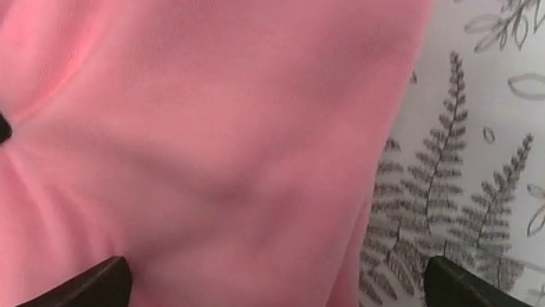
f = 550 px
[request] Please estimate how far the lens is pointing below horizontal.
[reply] 71°.
